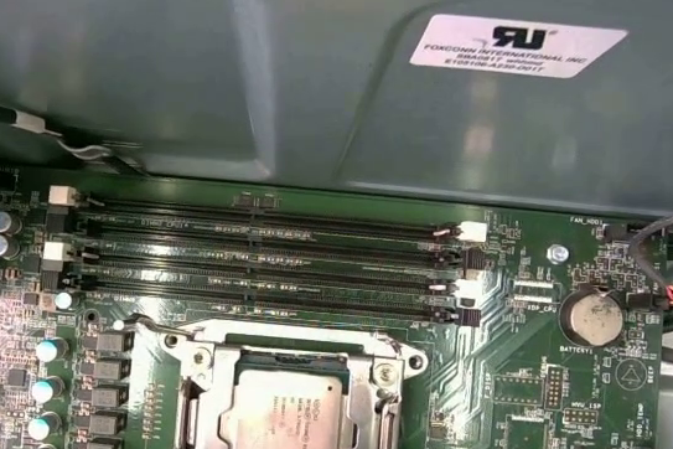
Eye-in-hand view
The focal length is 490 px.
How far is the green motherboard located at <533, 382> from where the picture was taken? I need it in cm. 18.8
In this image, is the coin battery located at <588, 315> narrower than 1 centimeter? no
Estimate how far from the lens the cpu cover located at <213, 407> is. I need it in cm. 18.0
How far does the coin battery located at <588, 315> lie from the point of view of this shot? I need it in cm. 18.3
